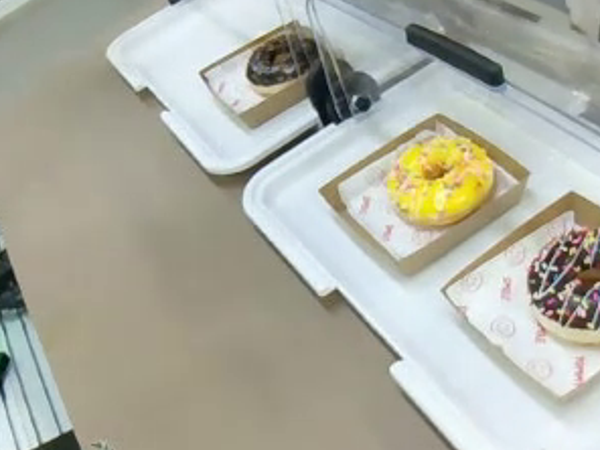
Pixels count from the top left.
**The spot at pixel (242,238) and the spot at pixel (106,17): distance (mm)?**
Roughly 2924 millimeters.

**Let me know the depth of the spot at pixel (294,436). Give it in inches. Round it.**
The depth is 21 inches.

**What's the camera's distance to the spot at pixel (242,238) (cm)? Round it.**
71 centimeters or so.

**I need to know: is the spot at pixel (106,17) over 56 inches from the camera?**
Yep.

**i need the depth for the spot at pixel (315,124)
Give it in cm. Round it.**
Depth: 76 centimeters.

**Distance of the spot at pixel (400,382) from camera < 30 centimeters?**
Nope.

